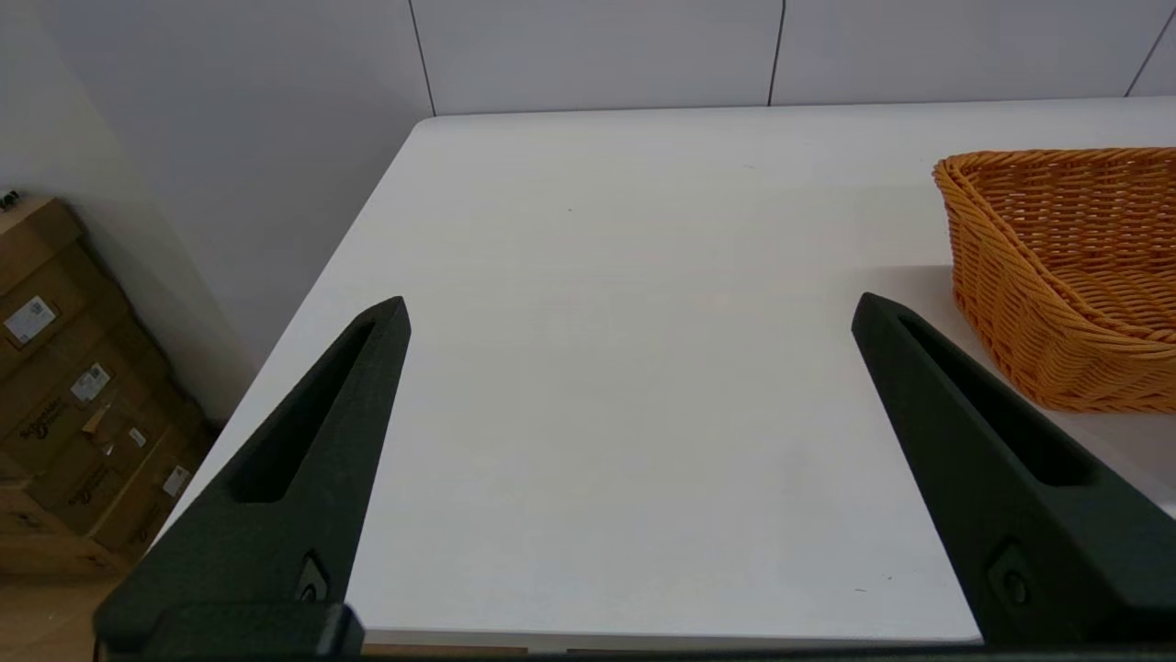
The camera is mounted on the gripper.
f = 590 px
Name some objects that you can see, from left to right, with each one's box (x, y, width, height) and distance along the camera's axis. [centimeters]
- brown cardboard box: [0, 198, 82, 96], 80.9 cm
- brown cardboard box: [0, 316, 167, 161], 98.7 cm
- brown cardboard box: [0, 287, 128, 152], 82.8 cm
- brown cardboard box: [0, 243, 113, 135], 83.1 cm
- brown cardboard box: [0, 534, 130, 41], 95.6 cm
- brown cardboard box: [26, 383, 172, 151], 93.1 cm
- brown cardboard box: [93, 428, 115, 136], 103.9 cm
- brown wicker basket: [933, 148, 243, 264], 44.3 cm

